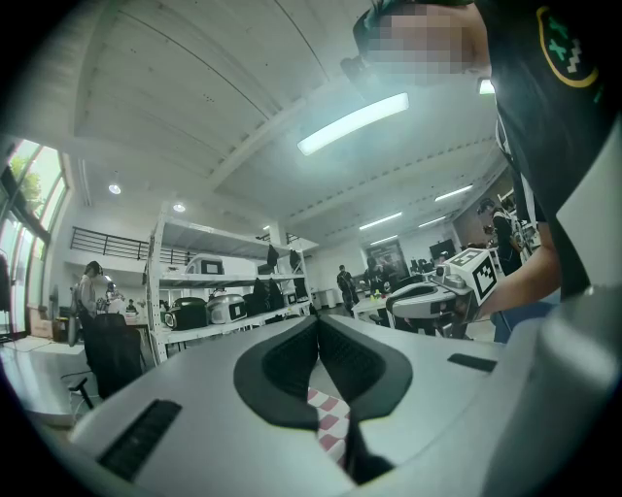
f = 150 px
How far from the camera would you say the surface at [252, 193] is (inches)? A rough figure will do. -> 94 inches.
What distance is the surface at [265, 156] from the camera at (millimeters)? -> 1756 millimeters.
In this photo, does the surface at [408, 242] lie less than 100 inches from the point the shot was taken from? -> Nope.
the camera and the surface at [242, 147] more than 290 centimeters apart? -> Nope.
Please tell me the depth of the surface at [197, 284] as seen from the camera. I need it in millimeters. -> 1309 millimeters.
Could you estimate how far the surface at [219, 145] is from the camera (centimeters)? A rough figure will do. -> 136 centimeters.
